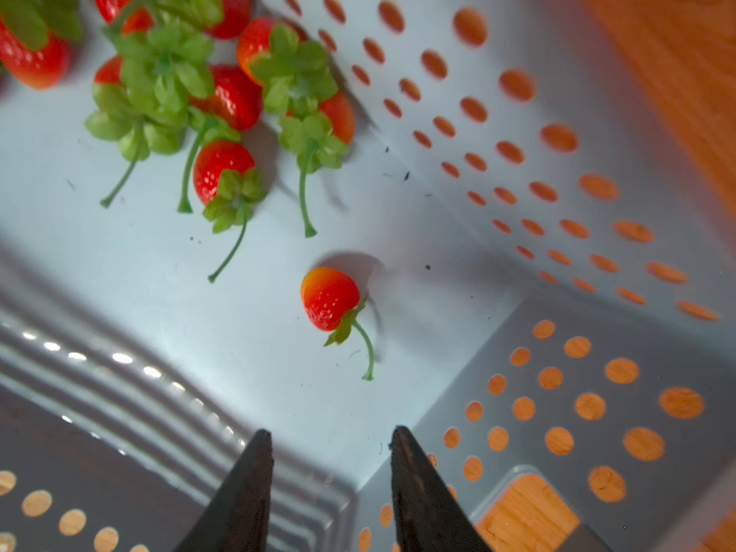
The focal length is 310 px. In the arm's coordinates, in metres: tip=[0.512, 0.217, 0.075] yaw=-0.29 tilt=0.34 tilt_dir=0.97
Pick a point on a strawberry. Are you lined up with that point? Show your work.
Strawberry: at (335, 303)
Going straight down, the gripper lands at: (324, 368)
Offset right in the picture ≈ 0.004 m
Offset up in the picture ≈ 0.032 m
Picture right, in the arm's axes = (cos(yaw), sin(yaw)) = (cos(-0.29), sin(-0.29)) = (0.958, -0.286)
Picture up, in the arm's axes = (-sin(yaw), cos(yaw)) = (0.286, 0.958)
Move = offset right × picture right + offset up × picture up = 0.004 × (0.958, -0.286) + 0.032 × (0.286, 0.958) = (0.013, 0.030) m
Target = tip + move = (0.512, 0.217) + (0.013, 0.030) = (0.525, 0.247) m
Length of the move = √(0.013² + 0.030²) = 0.033 m
Lined up (within 0.02 m)? 0.033 ≥ 0.02, so no
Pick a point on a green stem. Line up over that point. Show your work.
Green stem: at (368, 374)
Going straight down, the gripper lands at: (324, 368)
Offset right in the picture ≈ 0.021 m
Offset up in the picture ≈ -0.003 m
Picture right, in the arm's axes = (cos(yaw), sin(yaw)) = (cos(-0.29), sin(-0.29)) = (0.958, -0.286)
Picture up, in the arm's axes = (-sin(yaw), cos(yaw)) = (0.286, 0.958)
Move = offset right × picture right + offset up × picture up = 0.021 × (0.958, -0.286) + (-0.003) × (0.286, 0.958) = (0.019, -0.009) m
Target = tip + move = (0.512, 0.217) + (0.019, -0.009) = (0.531, 0.208) m
Length of the move = √(0.019² + (-0.009)²) = 0.021 m
Lined up before moving (within 0.02 m)? 0.021 ≥ 0.02, so no
